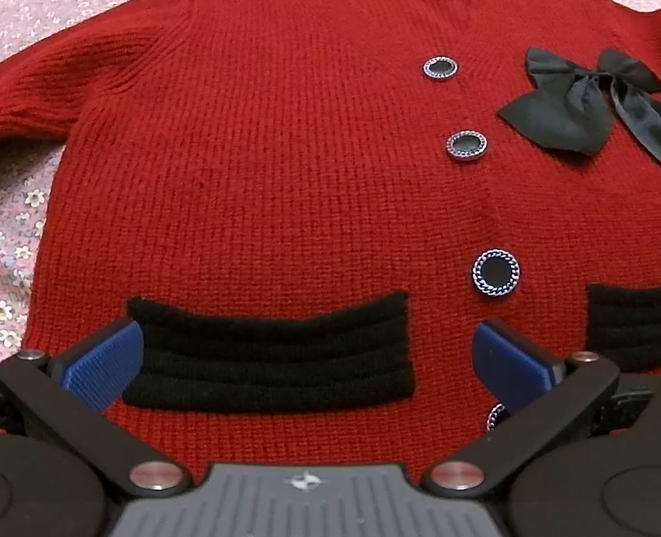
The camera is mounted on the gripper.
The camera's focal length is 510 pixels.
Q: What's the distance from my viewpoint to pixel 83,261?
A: 0.210 metres
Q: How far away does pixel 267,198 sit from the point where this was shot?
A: 0.236 metres
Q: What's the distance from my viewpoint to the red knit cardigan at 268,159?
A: 0.248 metres
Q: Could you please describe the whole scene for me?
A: A red cardigan with black trim and dark round buttons is laid out on a pale floral fabric. A black bow sits on the upper right of the garment. The gripper's two fingers, with blue pads, reach in from the bottom of the view.
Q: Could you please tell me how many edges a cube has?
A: Twelve
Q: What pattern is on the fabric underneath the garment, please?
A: Small flowers
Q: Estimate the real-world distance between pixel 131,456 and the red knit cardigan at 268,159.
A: 0.200 metres
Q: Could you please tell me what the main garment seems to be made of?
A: Knitted yarn
